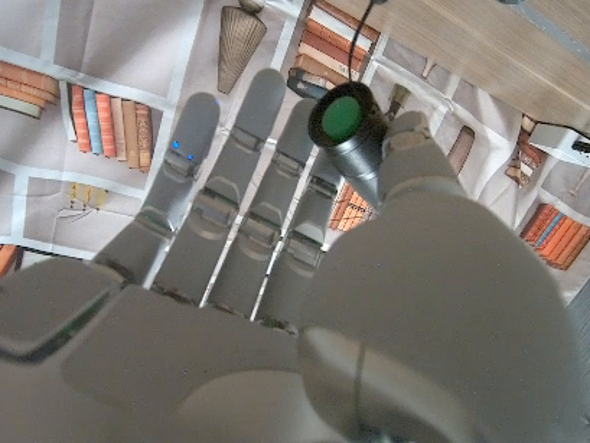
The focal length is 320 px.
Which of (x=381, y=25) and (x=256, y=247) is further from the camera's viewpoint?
(x=381, y=25)

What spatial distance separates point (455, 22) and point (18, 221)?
74.6 cm

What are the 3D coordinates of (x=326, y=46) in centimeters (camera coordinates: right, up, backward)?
(5.2, 28.3, -58.3)

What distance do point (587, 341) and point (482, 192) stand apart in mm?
1447

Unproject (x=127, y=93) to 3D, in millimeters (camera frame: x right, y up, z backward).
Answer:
(-276, 194, -507)

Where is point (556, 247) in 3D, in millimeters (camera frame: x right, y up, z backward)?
(705, -68, -954)

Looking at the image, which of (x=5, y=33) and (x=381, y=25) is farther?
(x=381, y=25)

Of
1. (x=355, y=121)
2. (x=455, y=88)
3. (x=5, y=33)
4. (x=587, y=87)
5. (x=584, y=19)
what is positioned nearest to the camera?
(x=355, y=121)

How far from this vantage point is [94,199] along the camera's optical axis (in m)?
0.552

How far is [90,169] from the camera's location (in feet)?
1.745

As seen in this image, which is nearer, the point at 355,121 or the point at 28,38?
the point at 355,121

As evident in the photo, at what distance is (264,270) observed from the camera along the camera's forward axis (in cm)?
12.4

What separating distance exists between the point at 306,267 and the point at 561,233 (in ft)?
3.520

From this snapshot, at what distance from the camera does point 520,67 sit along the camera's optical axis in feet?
1.731

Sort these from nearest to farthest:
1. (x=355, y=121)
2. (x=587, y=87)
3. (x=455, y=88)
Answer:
(x=355, y=121)
(x=587, y=87)
(x=455, y=88)

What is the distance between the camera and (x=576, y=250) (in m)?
0.955

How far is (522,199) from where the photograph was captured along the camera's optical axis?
882 millimetres

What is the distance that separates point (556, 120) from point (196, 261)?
0.881 meters

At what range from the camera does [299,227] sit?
0.141m

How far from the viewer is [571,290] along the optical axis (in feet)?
3.232

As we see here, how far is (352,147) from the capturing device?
12.8 centimetres

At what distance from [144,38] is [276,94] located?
0.469m

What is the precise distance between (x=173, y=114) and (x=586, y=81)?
0.614 metres
